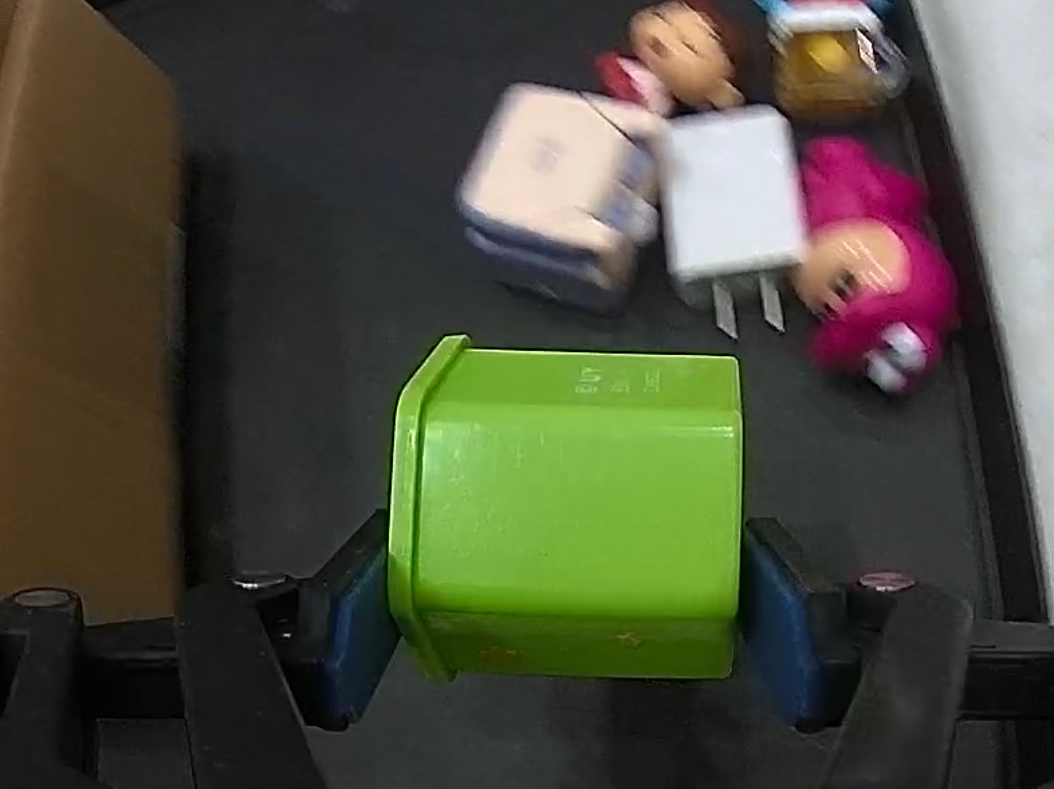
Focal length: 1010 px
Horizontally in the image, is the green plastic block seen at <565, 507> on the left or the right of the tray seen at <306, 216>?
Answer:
Right.
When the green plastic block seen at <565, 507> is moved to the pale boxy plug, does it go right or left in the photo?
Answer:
Right.
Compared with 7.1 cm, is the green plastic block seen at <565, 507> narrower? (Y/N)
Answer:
Y.
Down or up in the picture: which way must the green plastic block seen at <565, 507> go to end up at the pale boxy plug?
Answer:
Up.
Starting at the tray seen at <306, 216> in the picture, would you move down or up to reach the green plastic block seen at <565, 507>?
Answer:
Down.
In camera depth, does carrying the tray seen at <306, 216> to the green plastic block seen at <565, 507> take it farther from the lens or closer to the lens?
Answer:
Closer.
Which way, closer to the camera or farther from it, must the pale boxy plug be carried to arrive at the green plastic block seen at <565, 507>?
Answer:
Closer.
